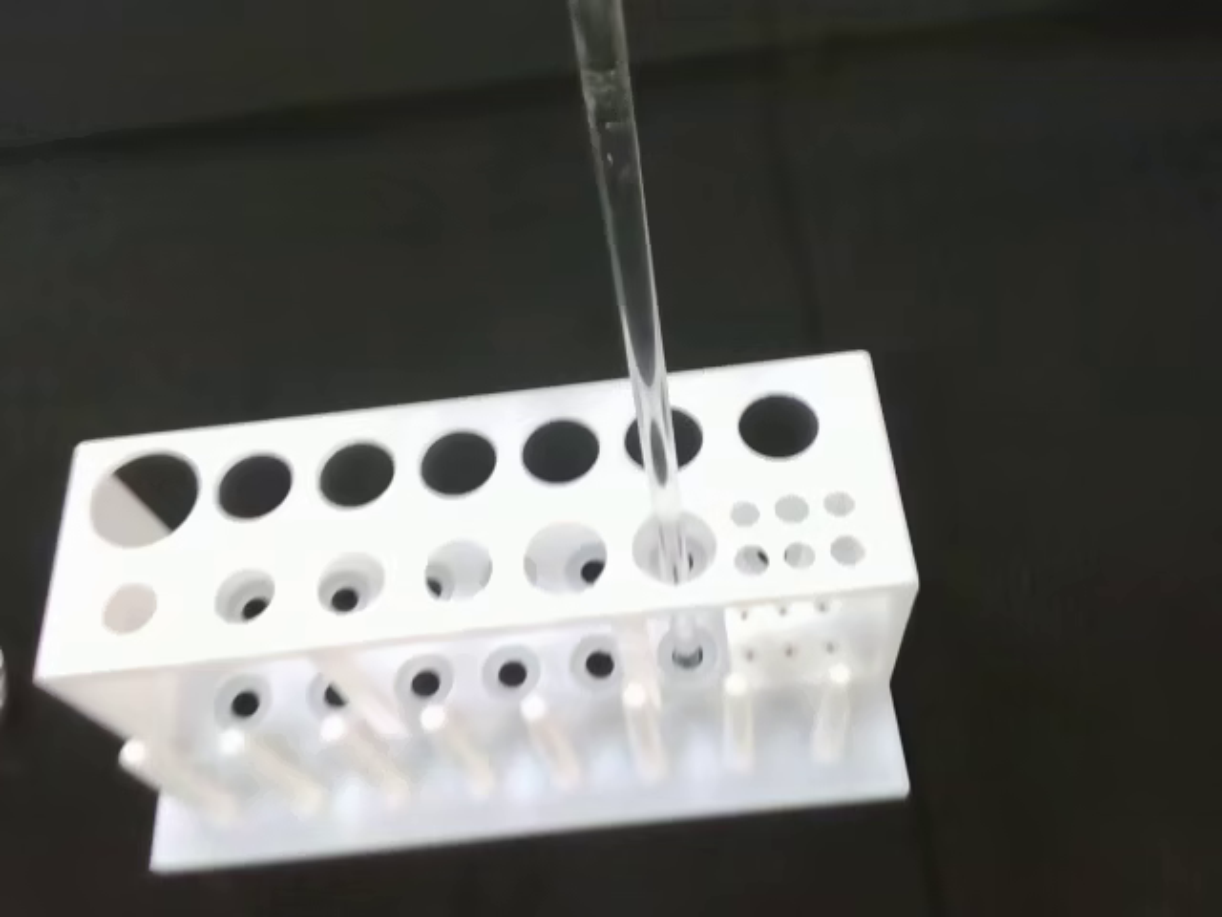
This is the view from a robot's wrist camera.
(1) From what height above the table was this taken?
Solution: The camera is at 0.360 m.
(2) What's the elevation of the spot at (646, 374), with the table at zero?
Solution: Its height is 0.154 m.
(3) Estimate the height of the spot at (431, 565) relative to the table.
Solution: Its height is 0.079 m.
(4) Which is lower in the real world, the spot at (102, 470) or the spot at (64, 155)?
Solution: It's the spot at (64, 155).
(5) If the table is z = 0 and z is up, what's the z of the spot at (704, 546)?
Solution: It's 0.082 m up.
